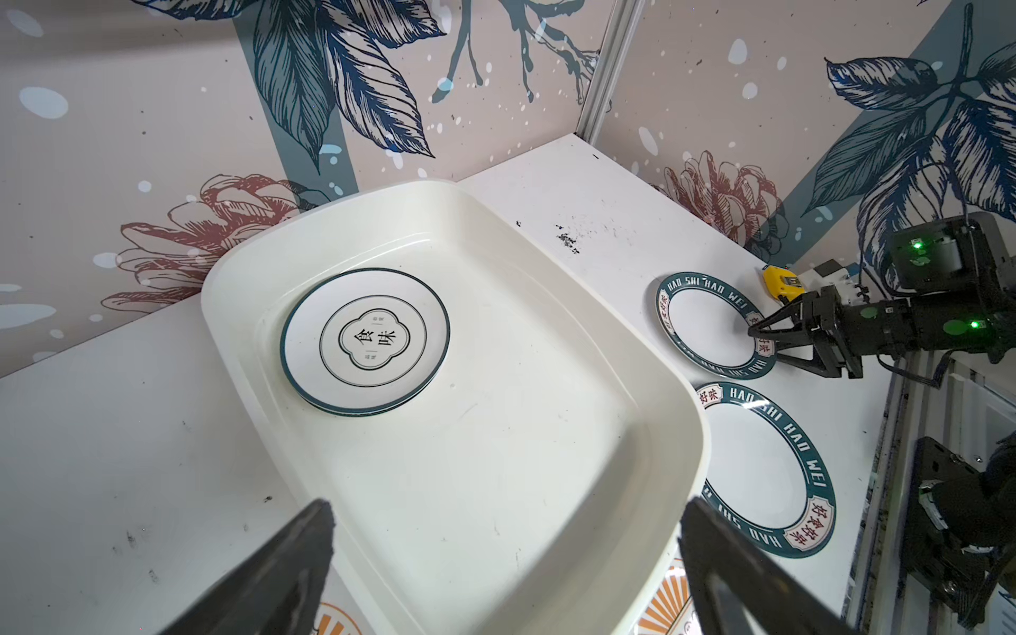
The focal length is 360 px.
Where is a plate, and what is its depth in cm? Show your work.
Location: (365, 332)
Opposite edges: (280, 342), (448, 342)
Size in the image = 448 - 280 = 168 px
Actual size ~ 17.6 cm
Depth = focal length * actual size / size in the image = 360 * 17.6 / 168 = 37.7 cm
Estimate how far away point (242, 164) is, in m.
0.404
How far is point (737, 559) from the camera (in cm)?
7.3
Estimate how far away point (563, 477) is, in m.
0.370
